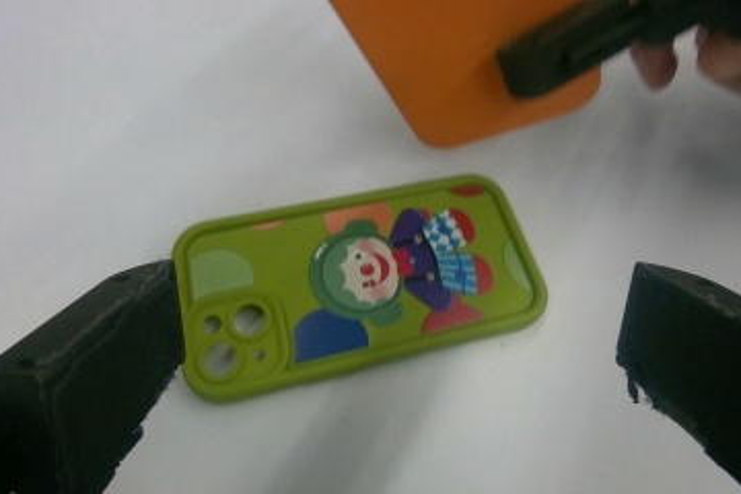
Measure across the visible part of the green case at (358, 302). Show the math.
Physical span ~ 7.4 cm
Edge pixels: (338, 198), (371, 363)
Span in pixels = sqrt((371 - 338)**2 + (363 - 198)**2) = 168 px
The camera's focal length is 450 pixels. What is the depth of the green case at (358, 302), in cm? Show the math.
Distance from the camera = focal length * physical span / span in pixels = 450 * 7.4 / 168 = 19.8 cm
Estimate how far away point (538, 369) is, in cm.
18.7
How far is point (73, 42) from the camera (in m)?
0.248
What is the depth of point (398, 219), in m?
0.200
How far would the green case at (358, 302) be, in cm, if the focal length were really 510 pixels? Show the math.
Distance from the camera = focal length * physical span / span in pixels = 510 * 7.4 / 168 = 22.5 cm
